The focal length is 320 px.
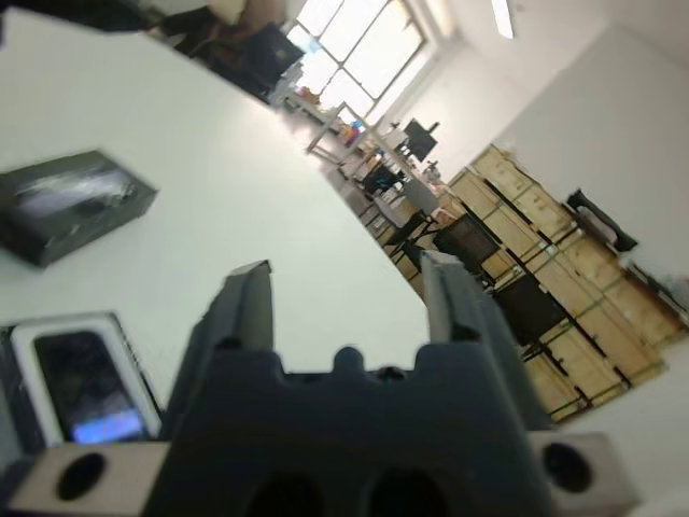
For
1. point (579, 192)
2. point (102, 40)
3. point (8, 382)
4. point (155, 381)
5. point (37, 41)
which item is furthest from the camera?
point (579, 192)

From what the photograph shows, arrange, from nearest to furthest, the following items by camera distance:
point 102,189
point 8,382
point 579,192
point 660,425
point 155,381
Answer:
point 8,382 < point 155,381 < point 102,189 < point 660,425 < point 579,192

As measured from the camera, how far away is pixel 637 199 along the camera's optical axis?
8.677 ft

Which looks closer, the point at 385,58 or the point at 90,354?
the point at 90,354

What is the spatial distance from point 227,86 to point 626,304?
308.9 cm

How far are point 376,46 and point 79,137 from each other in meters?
5.39

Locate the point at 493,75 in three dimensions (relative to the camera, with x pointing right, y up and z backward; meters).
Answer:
(1.857, 2.705, -4.291)

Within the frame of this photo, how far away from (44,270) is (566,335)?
10.145 feet

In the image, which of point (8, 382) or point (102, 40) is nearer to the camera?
point (8, 382)

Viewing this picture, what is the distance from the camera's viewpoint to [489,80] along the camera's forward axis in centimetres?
430.8

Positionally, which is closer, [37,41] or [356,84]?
[37,41]

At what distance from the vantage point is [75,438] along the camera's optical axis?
127mm

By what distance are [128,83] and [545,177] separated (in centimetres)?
337.9

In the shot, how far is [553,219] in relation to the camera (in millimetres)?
2868

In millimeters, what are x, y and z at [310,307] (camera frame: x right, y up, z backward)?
(-51, -35, -357)

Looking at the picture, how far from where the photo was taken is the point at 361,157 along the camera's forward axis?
500.8 cm

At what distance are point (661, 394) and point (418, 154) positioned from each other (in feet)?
12.14

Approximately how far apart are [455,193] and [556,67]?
190.6cm

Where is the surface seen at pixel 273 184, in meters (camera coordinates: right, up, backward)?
(-0.137, 0.152, -0.531)

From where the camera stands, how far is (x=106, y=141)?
30.0 cm

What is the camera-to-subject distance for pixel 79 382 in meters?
0.14

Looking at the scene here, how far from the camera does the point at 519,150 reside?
3142 mm

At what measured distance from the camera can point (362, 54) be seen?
15.073 feet
